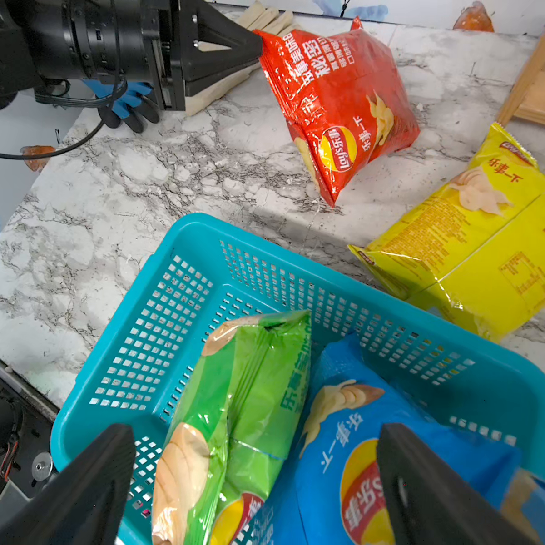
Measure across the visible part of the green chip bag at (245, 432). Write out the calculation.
Actual span: about 7.0 cm
Edges: (176, 409), (289, 447)
Apparent span = sqrt((289 - 176)^2 + (447 - 409)^2) = 119 px
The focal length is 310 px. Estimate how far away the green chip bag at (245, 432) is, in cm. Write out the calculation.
Depth = focal length * actual span / apparent span = 310 * 7.0 / 119 = 18.2 cm
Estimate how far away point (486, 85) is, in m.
0.414
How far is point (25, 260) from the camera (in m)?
0.511
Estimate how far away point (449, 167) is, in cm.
38.9
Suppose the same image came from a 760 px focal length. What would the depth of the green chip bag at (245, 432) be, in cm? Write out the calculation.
Depth = focal length * actual span / apparent span = 760 * 7.0 / 119 = 44.7 cm
